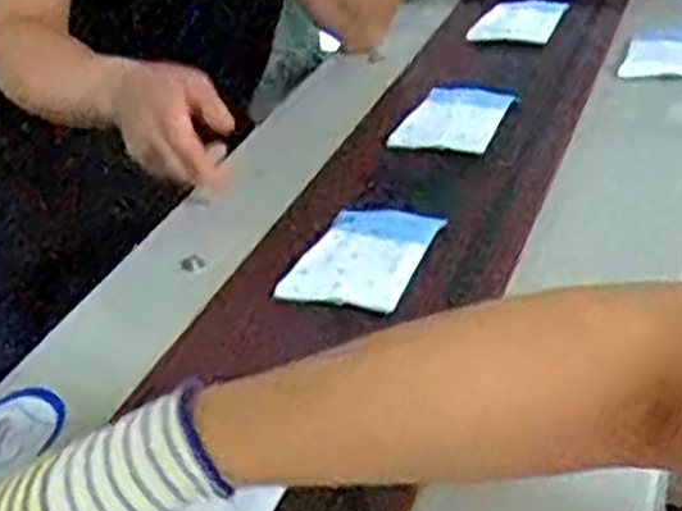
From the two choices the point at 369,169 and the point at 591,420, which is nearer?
the point at 591,420

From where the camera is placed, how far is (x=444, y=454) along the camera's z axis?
0.403 metres

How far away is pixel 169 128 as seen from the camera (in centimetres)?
80.5

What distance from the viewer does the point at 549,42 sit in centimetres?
110.1

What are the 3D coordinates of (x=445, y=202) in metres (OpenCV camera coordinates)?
(0.097, -0.049, 0.941)

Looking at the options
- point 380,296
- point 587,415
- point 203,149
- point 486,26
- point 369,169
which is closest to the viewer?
point 587,415

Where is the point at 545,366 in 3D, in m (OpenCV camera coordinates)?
(0.076, 0.042, 0.378)

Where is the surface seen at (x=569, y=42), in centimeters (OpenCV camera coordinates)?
(25.0, -23.2, 110.8)

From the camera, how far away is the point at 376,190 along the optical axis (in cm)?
95.3

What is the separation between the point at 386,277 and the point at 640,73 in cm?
46.3

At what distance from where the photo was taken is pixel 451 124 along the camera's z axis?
0.908m

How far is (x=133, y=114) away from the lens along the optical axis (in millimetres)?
824

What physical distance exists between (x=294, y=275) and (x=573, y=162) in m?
0.660

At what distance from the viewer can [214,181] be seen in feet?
2.639

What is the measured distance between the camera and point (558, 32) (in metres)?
1.101

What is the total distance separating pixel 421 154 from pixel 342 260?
21.9cm

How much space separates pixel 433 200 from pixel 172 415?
581 mm

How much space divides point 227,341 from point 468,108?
354 mm

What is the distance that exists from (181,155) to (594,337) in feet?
1.619

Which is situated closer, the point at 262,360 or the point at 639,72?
the point at 262,360

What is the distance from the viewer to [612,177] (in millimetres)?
1277

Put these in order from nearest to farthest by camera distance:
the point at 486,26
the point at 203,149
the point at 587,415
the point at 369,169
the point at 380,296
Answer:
the point at 587,415
the point at 380,296
the point at 203,149
the point at 369,169
the point at 486,26

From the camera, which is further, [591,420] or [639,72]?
[639,72]
